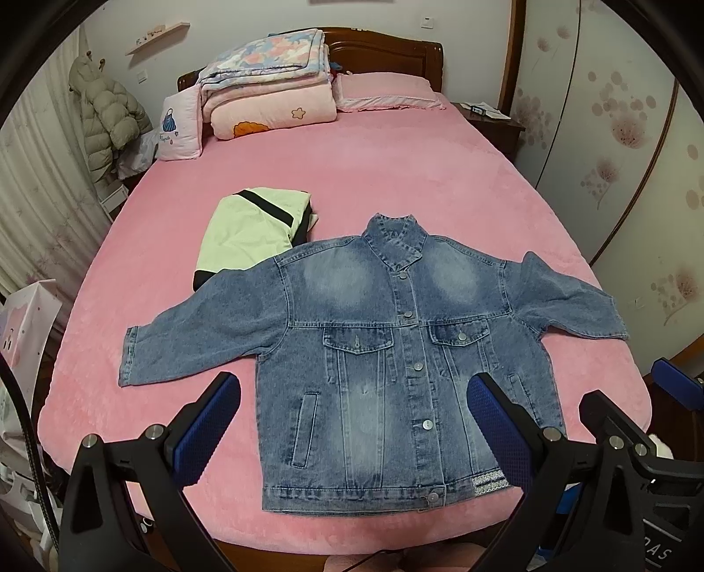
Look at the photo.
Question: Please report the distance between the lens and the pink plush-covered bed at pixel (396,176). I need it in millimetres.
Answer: About 806 millimetres.

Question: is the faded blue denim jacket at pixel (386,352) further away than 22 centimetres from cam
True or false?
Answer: true

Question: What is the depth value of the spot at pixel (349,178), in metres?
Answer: Depth: 0.801 metres.

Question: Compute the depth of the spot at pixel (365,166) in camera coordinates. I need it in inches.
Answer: Approximately 33.4 inches.

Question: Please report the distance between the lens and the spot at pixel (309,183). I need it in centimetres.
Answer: That's 79.6 centimetres.

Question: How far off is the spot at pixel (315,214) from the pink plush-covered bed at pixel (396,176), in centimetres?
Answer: Looks like 31.4 centimetres.

